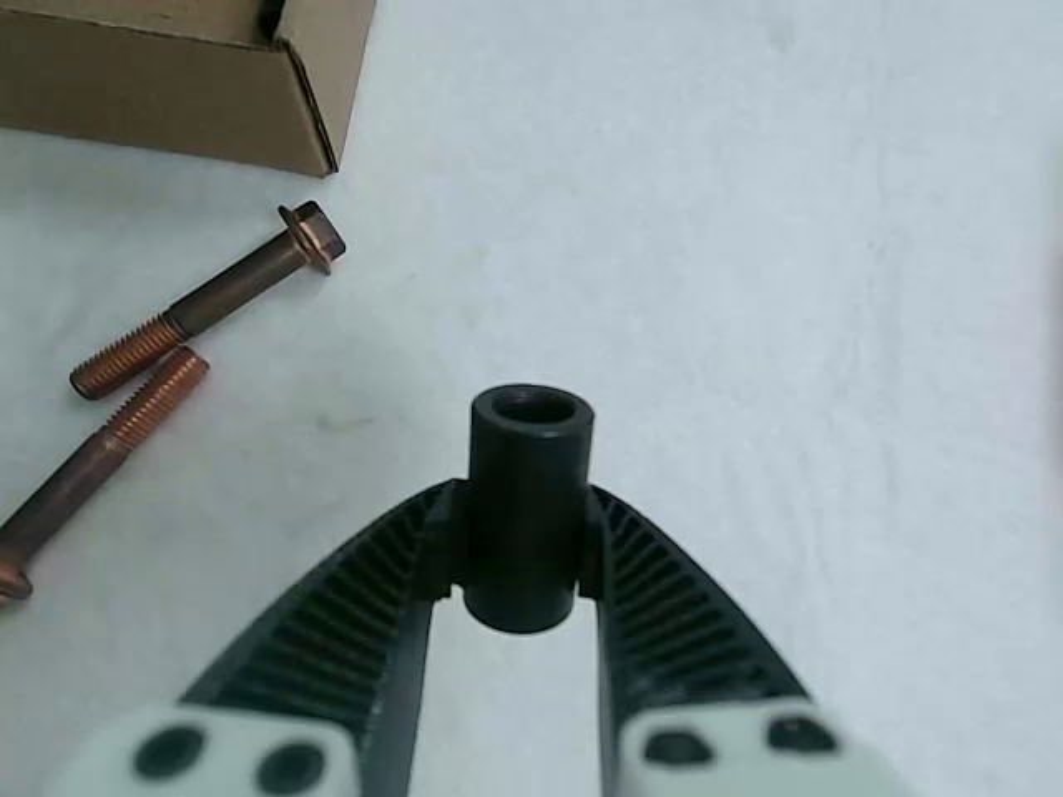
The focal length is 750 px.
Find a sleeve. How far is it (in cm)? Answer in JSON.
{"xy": [529, 450], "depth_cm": 11.6}
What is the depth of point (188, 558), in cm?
18.5
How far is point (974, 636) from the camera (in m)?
0.194
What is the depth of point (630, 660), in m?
0.090
